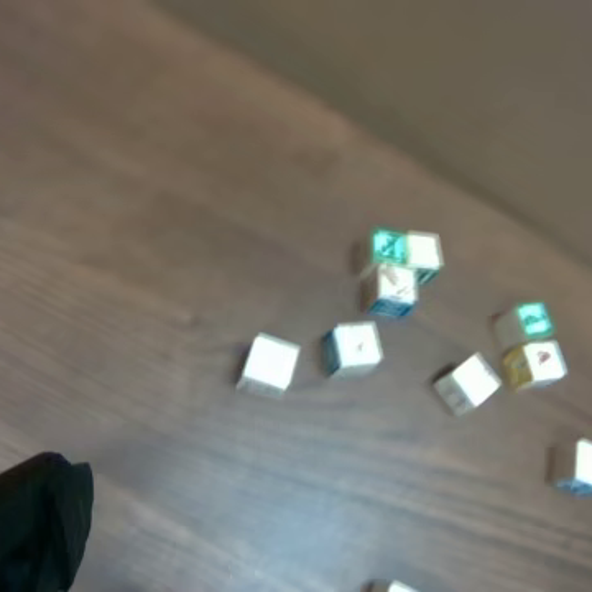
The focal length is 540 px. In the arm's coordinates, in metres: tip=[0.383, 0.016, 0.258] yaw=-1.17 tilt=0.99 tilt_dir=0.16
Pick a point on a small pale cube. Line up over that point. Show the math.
Small pale cube: pixel (265, 377)
Going straight down, the gripper lands at: (176, 553)
Error right in the image ~ 0.039 m
Error up in the image ~ 0.106 m
Image right, in the arm's axes = (cos(yaw), sin(yaw)) = (cos(-1.17), sin(-1.17)) = (0.390, -0.921)
Image up, in the arm's axes = (-sin(yaw), cos(yaw)) = (0.921, 0.390)
Move = error right * image right + error up * image up = 0.039 * (0.390, -0.921) + 0.106 * (0.921, 0.390) = (0.113, 0.005) m
Target = tip + move = (0.383, 0.016) + (0.113, 0.005) = (0.496, 0.021) m
Length of the move = sqrt(0.113**2 + 0.005**2) = 0.113 m
Already lined up (within 0.02 m)? 0.113 >= 0.02, so no
